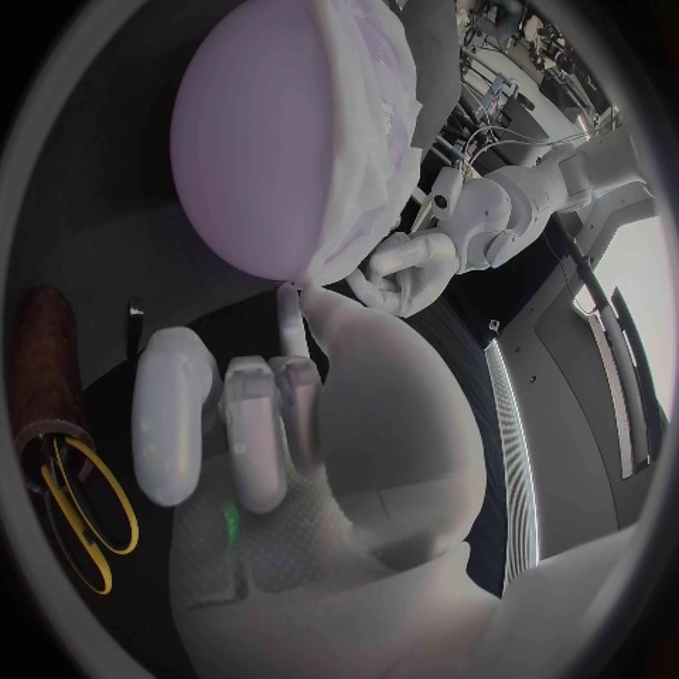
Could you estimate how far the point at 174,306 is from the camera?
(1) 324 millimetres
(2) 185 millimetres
2
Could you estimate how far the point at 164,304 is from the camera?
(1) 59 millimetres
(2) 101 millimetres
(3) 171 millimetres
3
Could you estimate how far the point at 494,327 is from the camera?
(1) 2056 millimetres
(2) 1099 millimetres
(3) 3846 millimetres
1
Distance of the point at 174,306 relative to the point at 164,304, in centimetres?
1.4 centimetres
